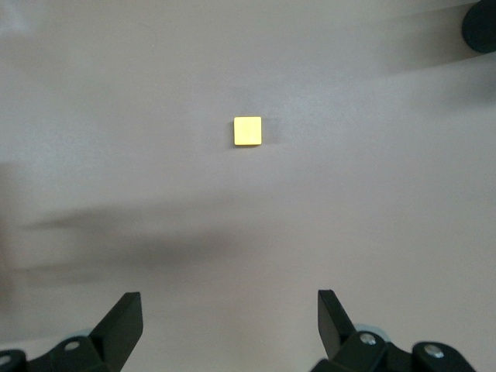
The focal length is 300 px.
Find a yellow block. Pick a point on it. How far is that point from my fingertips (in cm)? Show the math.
Where the fingertips would meet: at (230, 296), depth ~ 16.4 cm
Yellow block: at (246, 127), depth ~ 55.8 cm
Ahead = object depth - fingertip depth = 55.8 - 16.4 = 39.4 cm
Right of the fingertips ~ 0.5 cm
Down from the fingertips ~ -17.1 cm
Total distance = sqrt(ahead**2 + right**2 + down**2) = sqrt(39.4**2 + 0.5**2 + (-17.1)**2) = 43.0 cm
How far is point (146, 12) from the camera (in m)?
0.562
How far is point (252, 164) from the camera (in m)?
0.598
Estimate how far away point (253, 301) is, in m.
0.636
